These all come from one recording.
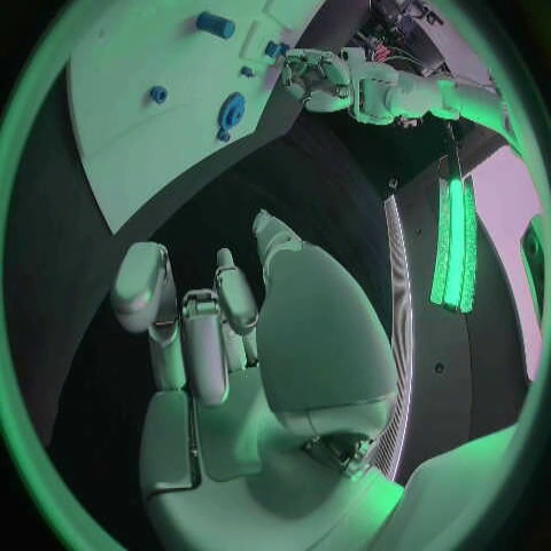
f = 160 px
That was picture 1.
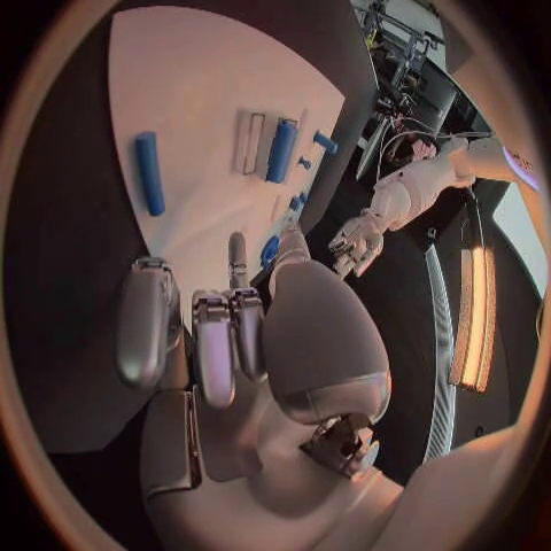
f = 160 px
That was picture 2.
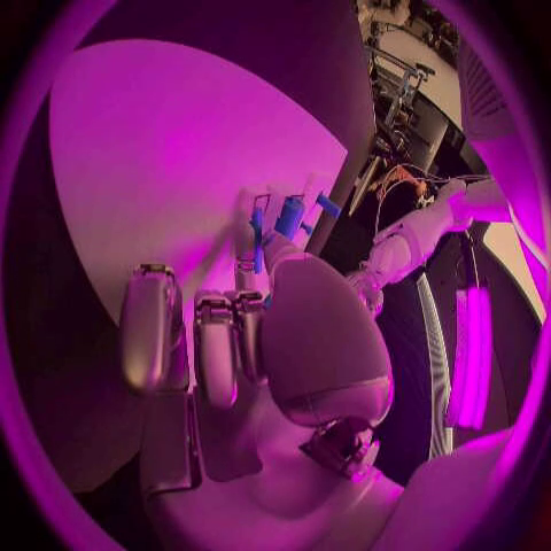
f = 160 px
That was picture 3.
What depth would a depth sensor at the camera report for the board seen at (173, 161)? 0.061m
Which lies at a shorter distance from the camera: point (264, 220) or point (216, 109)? point (216, 109)
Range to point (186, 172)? 0.070m
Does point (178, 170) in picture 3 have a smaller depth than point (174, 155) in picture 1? yes
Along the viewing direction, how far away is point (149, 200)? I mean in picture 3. 0.061m
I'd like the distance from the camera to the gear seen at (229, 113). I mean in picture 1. 0.207m
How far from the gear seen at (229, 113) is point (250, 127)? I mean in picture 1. 0.150m
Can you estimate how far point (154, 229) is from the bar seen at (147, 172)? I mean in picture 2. 0.053m
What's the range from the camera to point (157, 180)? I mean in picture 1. 0.178m
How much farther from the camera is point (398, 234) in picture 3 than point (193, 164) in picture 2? 0.202m
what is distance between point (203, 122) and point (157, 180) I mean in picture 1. 0.102m
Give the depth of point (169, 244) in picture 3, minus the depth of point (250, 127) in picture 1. -0.244m
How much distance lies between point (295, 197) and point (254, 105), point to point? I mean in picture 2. 0.207m
